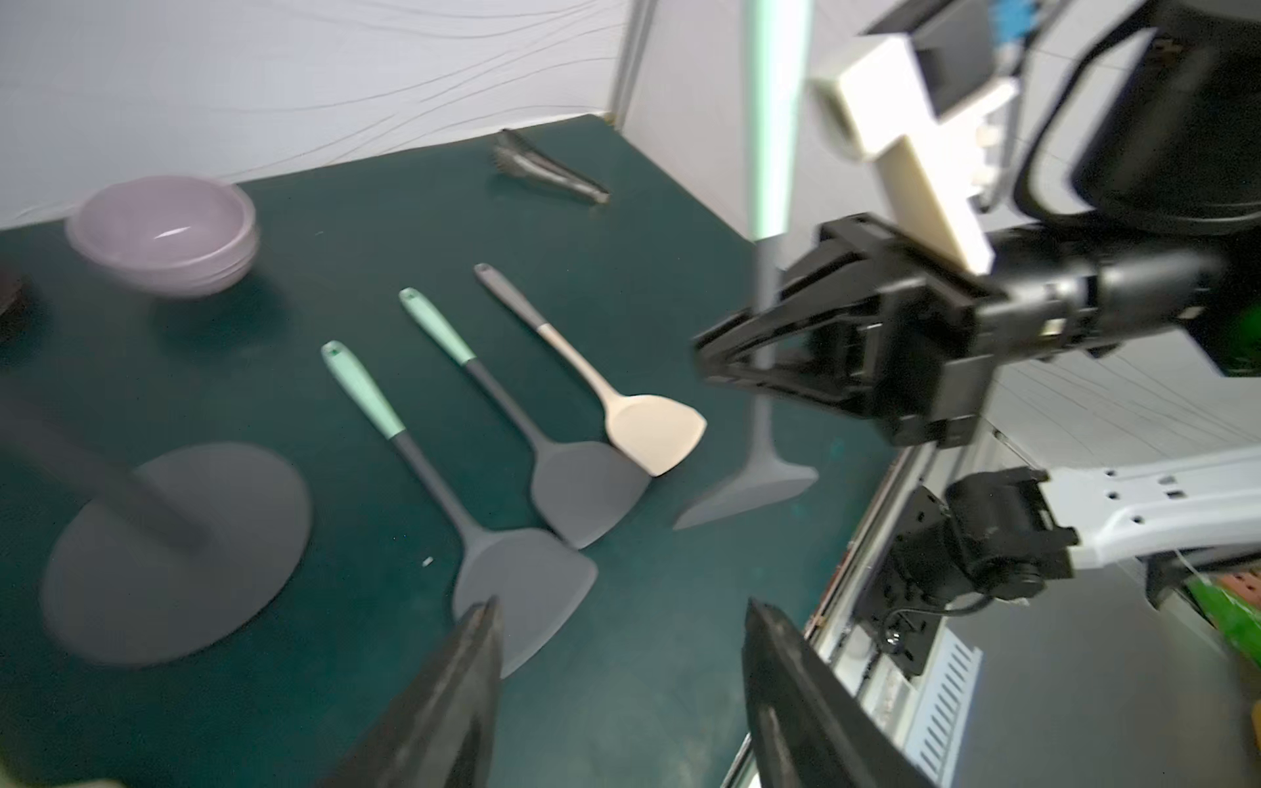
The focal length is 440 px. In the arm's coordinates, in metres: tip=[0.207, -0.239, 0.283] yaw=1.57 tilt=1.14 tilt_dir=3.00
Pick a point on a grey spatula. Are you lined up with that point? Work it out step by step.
Grey spatula: at (519, 565)
Going straight down, the gripper lands at: (512, 704)
Offset right in the picture ≈ -0.008 m
Offset up in the picture ≈ 0.081 m
Picture right, in the arm's axes = (cos(yaw), sin(yaw)) = (cos(1.57), sin(1.57)) = (0.001, 1.000)
Picture up, in the arm's axes = (-sin(yaw), cos(yaw)) = (-1.000, 0.001)
Move = offset right × picture right + offset up × picture up = -0.008 × (0.001, 1.000) + 0.081 × (-1.000, 0.001) = (-0.081, -0.008) m
Goal = tip + move = (0.207, -0.239) + (-0.081, -0.008) = (0.126, -0.247) m
Length of the move = √((-0.081)² + (-0.008)²) = 0.081 m
Lined up (within 0.02 m)? 0.081 ≥ 0.02, so no
